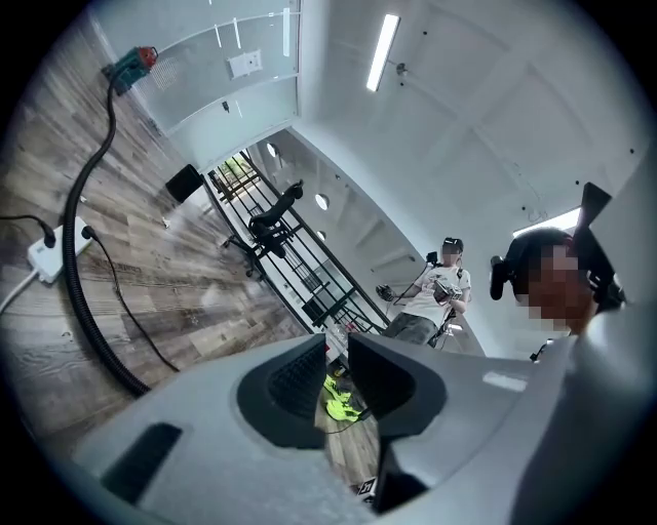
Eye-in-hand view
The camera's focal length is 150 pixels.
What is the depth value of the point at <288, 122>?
roughly 2.5 m
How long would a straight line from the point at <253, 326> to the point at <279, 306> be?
roughly 0.9 m
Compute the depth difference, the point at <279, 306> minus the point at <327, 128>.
roughly -1.0 m
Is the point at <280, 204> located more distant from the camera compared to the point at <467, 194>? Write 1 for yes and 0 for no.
0
